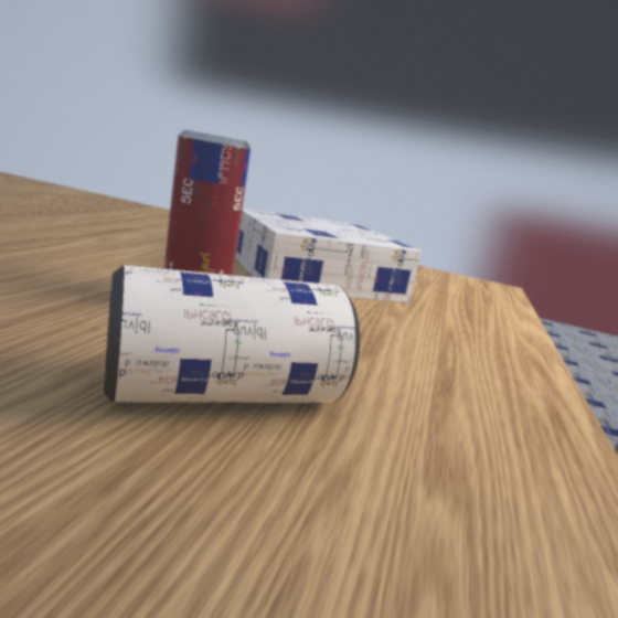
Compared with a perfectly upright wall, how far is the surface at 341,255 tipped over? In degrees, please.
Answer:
0°
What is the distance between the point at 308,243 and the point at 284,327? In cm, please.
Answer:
26.8 centimeters
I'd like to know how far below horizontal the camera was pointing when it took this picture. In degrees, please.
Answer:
16°
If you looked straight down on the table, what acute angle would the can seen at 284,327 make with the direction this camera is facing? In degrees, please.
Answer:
68°
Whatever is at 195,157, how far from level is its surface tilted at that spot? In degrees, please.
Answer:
90°
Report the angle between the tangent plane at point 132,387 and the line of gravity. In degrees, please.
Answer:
27°
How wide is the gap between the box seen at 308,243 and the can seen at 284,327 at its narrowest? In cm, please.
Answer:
18.9 centimeters
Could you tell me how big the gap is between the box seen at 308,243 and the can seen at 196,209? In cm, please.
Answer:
8.0 centimeters
